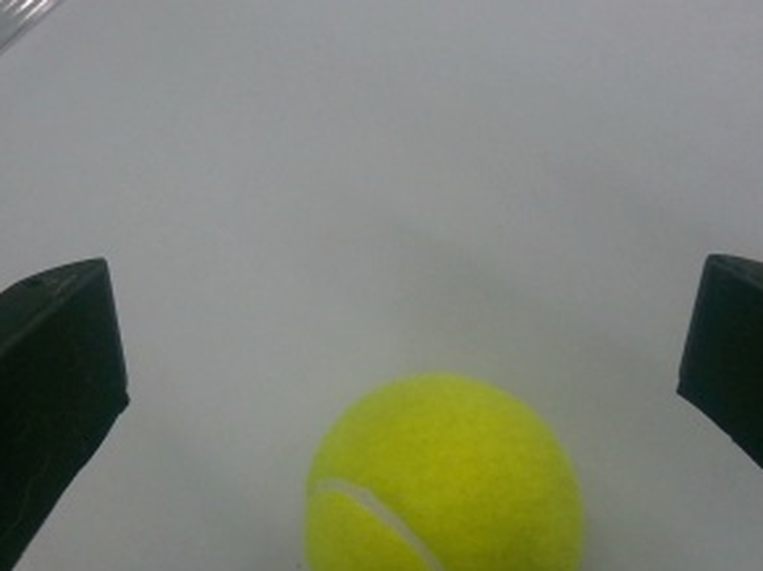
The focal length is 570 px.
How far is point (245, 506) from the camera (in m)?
0.181
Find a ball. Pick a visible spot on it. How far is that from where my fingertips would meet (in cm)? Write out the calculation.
Where the fingertips would meet: at (406, 320), depth ≈ 11.2 cm
Ball: at (447, 491), depth ≈ 11.2 cm
Ahead = object depth − fingertip depth = 11.2 − 11.2 = 0.0 cm
Right of the fingertips ≈ 0.8 cm
Down from the fingertips ≈ 3.3 cm
Total distance = √(ahead² + right² + down²) = √(0.0² + 0.8² + 3.3²) = 3.4 cm
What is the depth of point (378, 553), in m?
0.112
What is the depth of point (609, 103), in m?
0.215
